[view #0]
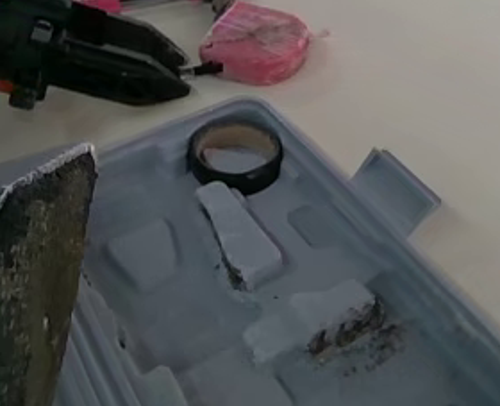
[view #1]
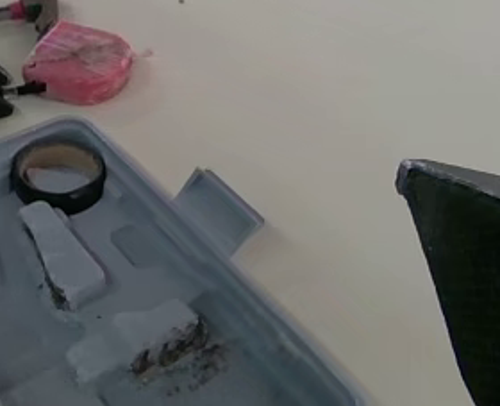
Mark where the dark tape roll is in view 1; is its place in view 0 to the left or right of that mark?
right
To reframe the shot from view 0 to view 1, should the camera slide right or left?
right
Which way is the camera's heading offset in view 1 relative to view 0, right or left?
right
